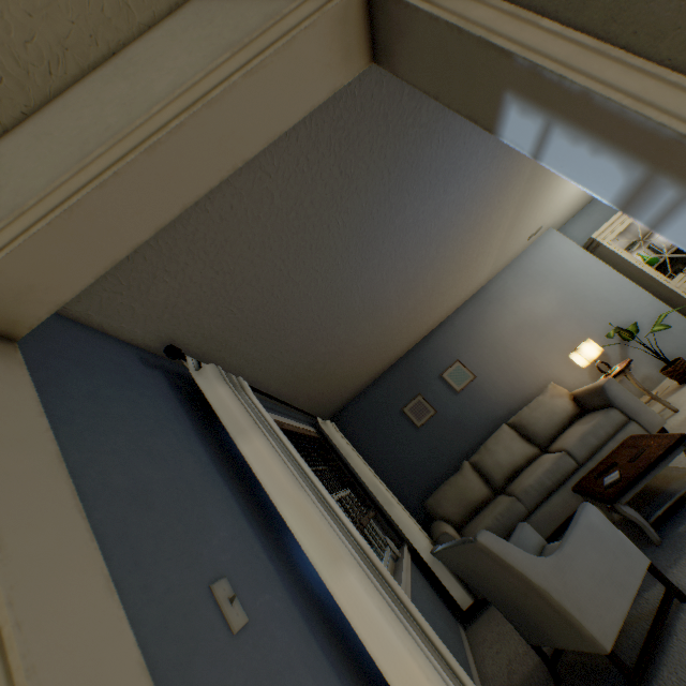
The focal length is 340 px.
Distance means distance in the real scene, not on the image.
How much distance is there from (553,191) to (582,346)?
1.86 m

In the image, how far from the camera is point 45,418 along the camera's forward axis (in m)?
0.71

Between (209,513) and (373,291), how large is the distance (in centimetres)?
207

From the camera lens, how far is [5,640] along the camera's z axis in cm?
43

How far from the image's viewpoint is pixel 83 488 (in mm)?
801

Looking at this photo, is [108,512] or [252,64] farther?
[108,512]

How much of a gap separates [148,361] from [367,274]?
156 centimetres

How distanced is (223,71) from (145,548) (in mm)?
1093

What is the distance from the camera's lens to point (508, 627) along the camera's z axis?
103 inches

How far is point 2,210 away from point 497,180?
3.09 meters

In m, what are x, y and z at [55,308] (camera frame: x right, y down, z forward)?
(-0.67, -0.08, 0.80)

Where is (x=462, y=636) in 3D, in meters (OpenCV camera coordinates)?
(1.00, 2.45, 2.87)

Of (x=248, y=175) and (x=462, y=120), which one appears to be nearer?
(x=248, y=175)

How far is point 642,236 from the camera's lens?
5.35 metres

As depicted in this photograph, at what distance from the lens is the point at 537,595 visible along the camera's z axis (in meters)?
1.68

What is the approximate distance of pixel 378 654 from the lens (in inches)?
45.2

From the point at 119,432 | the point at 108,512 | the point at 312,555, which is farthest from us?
the point at 312,555

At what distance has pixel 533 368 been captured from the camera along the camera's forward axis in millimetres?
4637

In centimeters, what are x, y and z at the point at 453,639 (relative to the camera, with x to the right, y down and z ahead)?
(83, 222, 257)

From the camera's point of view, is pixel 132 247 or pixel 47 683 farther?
pixel 132 247

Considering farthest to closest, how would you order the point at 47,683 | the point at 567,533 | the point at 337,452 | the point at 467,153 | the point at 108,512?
the point at 337,452 > the point at 467,153 > the point at 567,533 > the point at 108,512 > the point at 47,683

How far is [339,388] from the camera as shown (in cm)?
416

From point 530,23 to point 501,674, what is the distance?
3.29 meters
